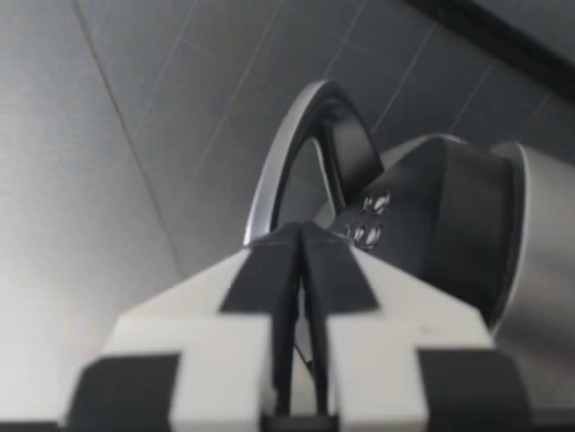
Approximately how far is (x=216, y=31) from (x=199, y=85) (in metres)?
0.037

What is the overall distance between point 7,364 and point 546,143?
1.465 feet

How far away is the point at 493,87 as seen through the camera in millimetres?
388

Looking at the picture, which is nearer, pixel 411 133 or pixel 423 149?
pixel 423 149

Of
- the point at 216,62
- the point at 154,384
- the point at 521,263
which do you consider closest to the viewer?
the point at 154,384

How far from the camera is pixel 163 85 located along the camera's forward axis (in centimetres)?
38.2

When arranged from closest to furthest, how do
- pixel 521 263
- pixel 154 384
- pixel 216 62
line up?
pixel 154 384
pixel 521 263
pixel 216 62

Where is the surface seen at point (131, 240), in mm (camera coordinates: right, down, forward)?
(-128, 21, 423)

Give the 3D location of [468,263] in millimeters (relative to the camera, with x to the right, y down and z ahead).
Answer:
(43, 14, 153)

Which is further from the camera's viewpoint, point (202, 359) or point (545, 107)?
point (545, 107)

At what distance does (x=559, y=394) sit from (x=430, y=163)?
0.073m

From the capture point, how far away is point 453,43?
37.7 cm

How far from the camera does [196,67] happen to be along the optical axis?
378mm

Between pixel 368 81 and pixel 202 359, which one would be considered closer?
pixel 202 359

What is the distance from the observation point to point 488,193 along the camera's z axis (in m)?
0.162

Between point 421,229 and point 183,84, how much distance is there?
0.266m

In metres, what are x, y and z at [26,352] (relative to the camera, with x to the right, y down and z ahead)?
(-0.222, 0.112, 0.456)

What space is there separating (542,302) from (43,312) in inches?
15.87

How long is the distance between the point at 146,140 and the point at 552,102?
279 millimetres

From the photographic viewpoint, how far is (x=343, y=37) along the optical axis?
375 millimetres

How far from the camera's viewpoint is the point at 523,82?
38.4 cm

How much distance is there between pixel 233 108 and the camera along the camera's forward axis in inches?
15.32

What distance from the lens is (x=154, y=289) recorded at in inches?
17.24
